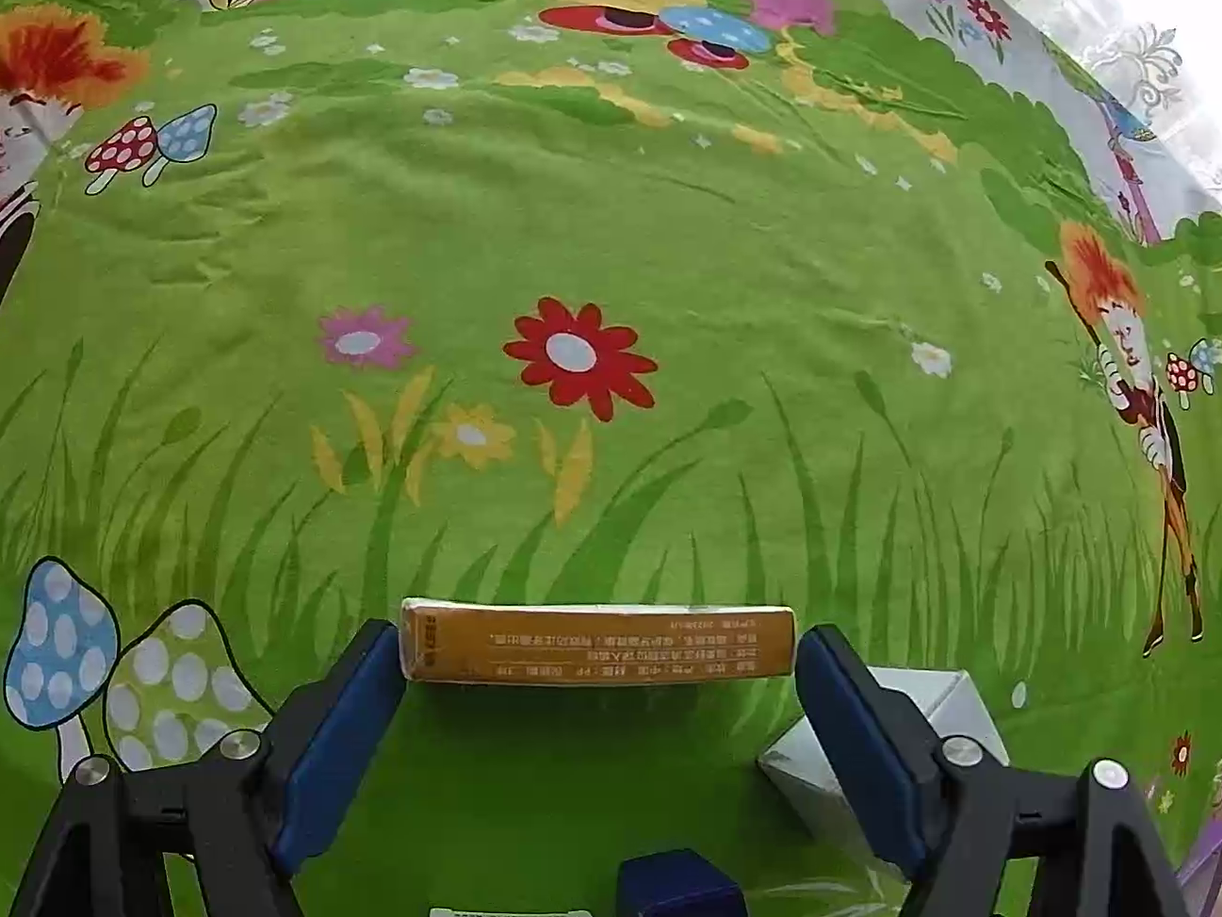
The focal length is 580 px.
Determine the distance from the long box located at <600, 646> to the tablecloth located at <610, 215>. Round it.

The distance from the long box located at <600, 646> to the tablecloth located at <610, 215> is 0.13 meters.

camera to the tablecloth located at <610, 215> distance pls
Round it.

In this image, the depth of the tablecloth located at <610, 215> is roughly 0.17 meters.

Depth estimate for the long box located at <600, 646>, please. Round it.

The depth of the long box located at <600, 646> is 0.11 meters.

